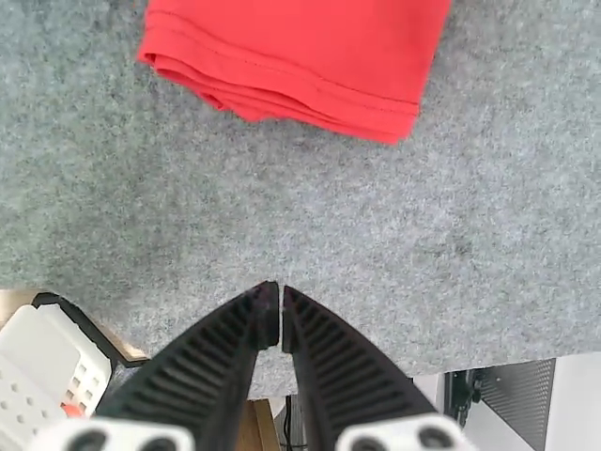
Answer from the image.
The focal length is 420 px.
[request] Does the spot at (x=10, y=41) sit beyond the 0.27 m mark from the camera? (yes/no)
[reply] No.
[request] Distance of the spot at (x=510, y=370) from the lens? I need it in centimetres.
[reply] The camera is 98.3 cm from the spot at (x=510, y=370).
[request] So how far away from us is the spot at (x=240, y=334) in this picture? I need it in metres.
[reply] It's about 0.107 m away.
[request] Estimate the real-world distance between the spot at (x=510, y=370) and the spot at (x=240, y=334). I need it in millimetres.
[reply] Around 1045 mm, point to point.
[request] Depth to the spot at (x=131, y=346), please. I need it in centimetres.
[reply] Maybe 26.0 cm.
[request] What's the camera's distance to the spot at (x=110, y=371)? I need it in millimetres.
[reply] Close to 257 mm.
